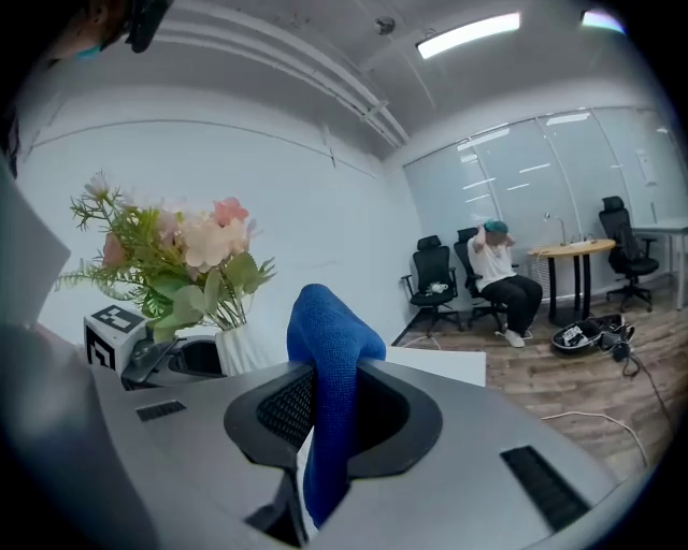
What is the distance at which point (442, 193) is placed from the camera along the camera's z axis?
1.87 metres

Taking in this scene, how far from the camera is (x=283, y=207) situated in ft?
3.24

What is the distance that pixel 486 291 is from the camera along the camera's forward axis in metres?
1.27

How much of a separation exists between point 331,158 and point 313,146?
224 millimetres

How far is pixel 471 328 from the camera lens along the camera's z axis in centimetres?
149.5

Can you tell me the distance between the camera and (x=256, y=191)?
866 millimetres

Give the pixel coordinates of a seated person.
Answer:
[500, 274]

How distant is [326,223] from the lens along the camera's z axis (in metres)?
1.23

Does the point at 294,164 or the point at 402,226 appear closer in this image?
the point at 294,164

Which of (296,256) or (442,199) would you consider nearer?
(296,256)

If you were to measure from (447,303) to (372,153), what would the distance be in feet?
8.09

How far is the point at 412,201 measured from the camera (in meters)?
2.15

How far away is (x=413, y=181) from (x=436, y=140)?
0.70 m

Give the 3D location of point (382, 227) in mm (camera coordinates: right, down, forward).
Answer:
(476, -584, 1839)

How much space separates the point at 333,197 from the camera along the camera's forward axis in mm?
1336

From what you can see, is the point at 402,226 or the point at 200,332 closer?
the point at 200,332

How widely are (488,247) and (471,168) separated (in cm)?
119.7

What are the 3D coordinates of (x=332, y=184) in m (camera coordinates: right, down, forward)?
(-0.081, -0.840, 1.358)
